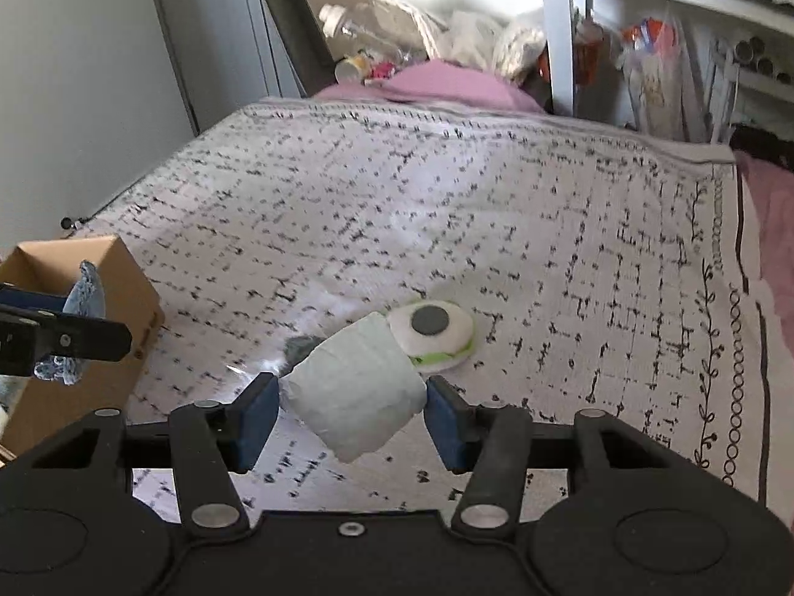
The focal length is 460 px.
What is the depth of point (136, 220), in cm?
54.4
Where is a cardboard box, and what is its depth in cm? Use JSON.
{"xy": [35, 266], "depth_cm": 38.2}
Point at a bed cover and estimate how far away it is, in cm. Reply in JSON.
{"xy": [599, 252], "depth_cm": 35.4}
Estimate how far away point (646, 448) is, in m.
0.068
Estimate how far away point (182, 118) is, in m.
1.711
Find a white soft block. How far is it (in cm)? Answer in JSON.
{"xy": [356, 390], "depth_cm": 13.7}
